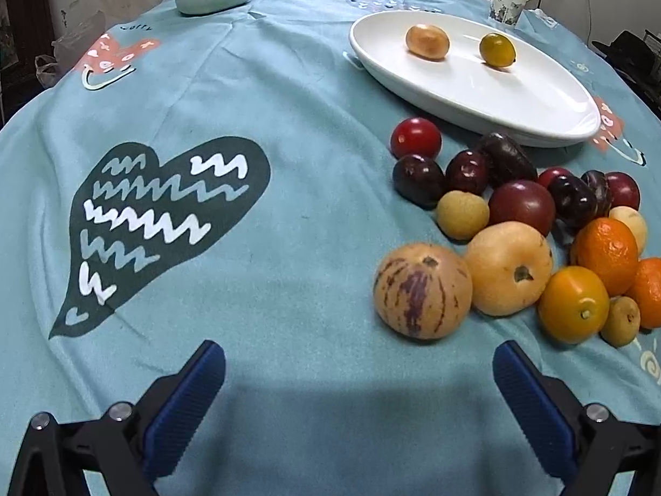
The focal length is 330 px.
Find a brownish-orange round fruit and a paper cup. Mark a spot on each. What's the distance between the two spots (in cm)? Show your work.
Brownish-orange round fruit: pixel (422, 286), depth ≈ 11.9 cm
Paper cup: pixel (509, 1), depth ≈ 41.5 cm
Gap in the image plane ≈ 50.6 cm
Depth gap = 41.5 − 11.9 = 29.6 cm
Distance = √(gap in the image plane² + depth gap²) = √(50.6² + 29.6²) = 58.6 cm
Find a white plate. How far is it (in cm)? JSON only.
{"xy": [536, 101], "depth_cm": 27.9}
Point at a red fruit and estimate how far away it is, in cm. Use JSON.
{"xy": [416, 135], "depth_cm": 18.7}
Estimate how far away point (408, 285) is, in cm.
12.1
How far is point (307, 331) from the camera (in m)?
0.138
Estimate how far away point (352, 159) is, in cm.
20.1
